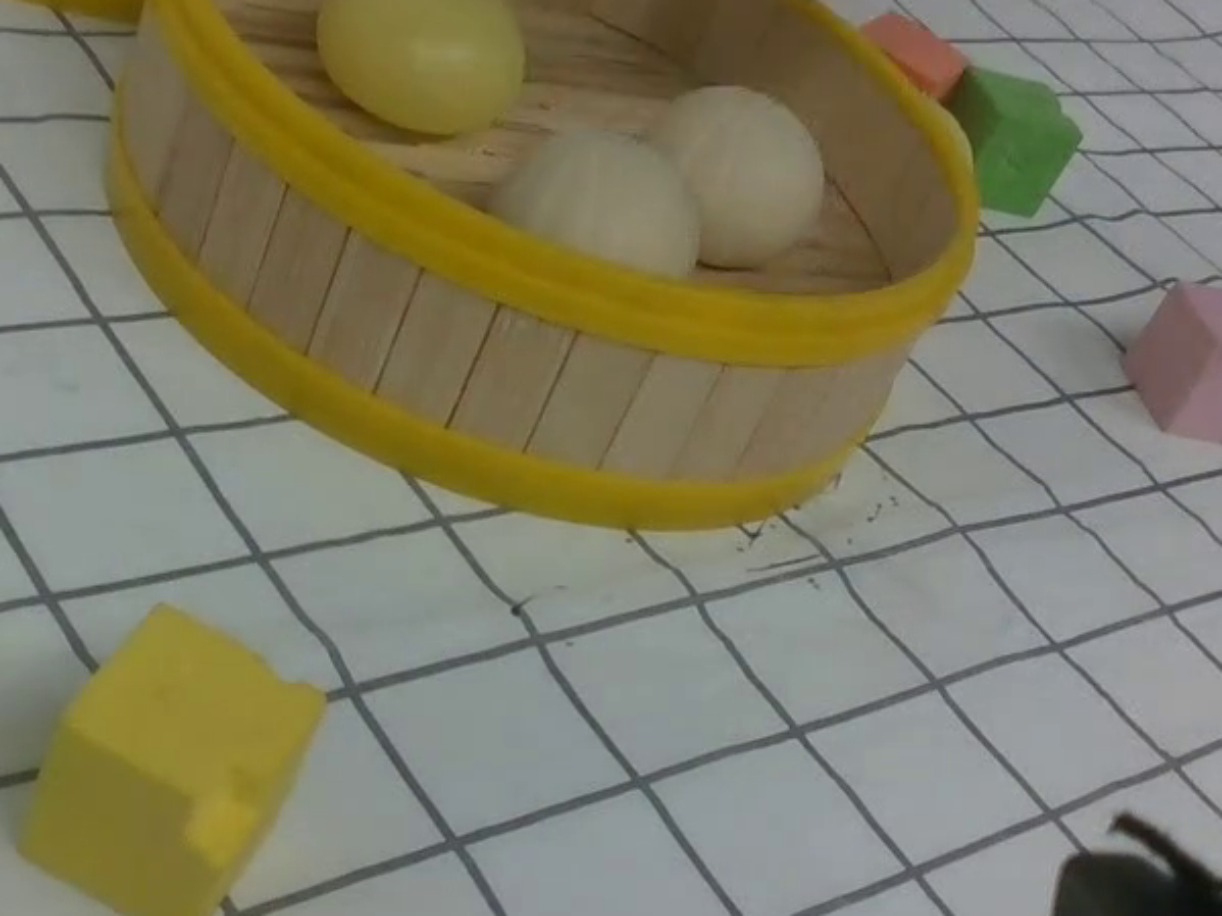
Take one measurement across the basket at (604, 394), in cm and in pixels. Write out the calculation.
Actual size ≈ 19.6 cm
Edges: (136, 37), (915, 336)
Size in pixels = sqrt((915 - 136)^2 + (336 - 37)^2) = 834 px
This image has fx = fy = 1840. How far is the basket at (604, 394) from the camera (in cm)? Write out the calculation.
Depth = focal length * actual size / size in pixels = 1840 * 19.6 / 834 = 43.2 cm
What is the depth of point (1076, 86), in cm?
73.8
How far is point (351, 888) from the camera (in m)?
0.331
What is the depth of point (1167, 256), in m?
0.650
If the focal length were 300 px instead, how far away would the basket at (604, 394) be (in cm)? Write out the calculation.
Depth = focal length * actual size / size in pixels = 300 * 19.6 / 834 = 7.1 cm
